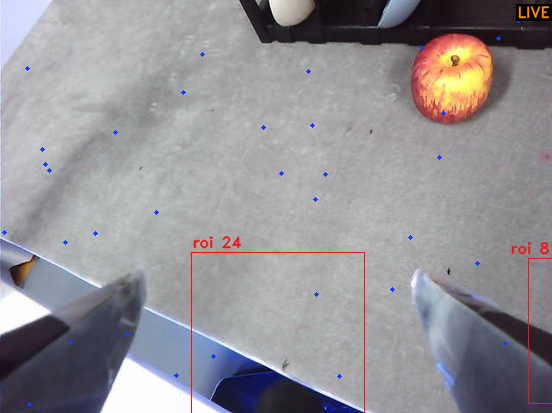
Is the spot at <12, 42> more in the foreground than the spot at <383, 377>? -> Nope.
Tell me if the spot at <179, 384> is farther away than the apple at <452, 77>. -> Yep.
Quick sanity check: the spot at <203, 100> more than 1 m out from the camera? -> Nope.
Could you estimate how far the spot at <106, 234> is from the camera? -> 0.497 m.
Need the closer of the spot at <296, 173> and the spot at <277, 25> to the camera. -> The spot at <296, 173>.
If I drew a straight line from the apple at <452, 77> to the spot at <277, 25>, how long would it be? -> 0.262 m.
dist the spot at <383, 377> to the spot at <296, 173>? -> 0.218 m.
